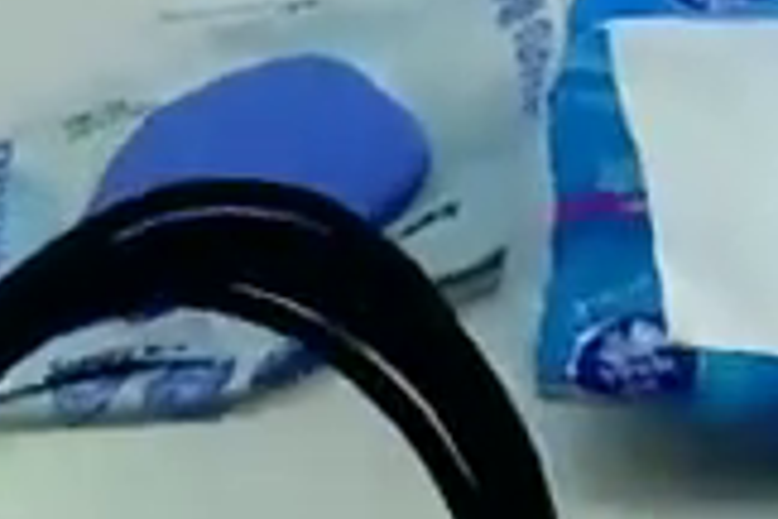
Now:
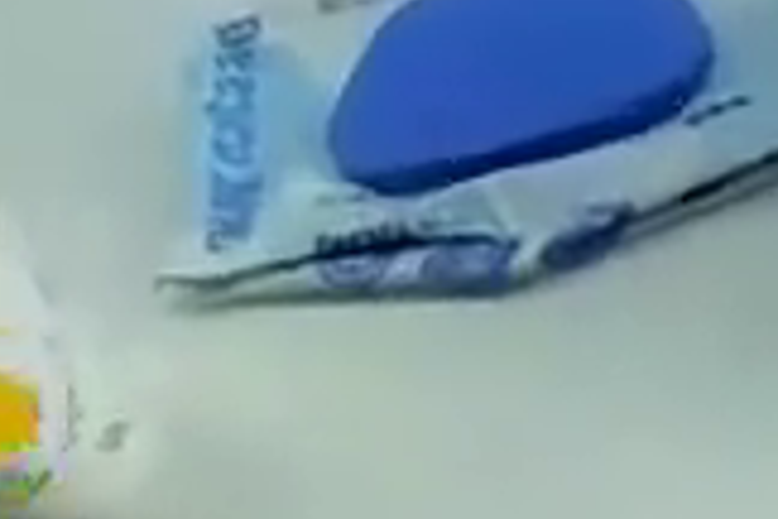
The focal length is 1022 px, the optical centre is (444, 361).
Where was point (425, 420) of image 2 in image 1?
out of view
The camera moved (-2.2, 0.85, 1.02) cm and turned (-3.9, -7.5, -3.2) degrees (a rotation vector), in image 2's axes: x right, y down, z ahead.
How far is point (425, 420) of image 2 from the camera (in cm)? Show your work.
Same point in image 1: out of view, so can't triangulate
Estimated depth ≈ 18.4 cm
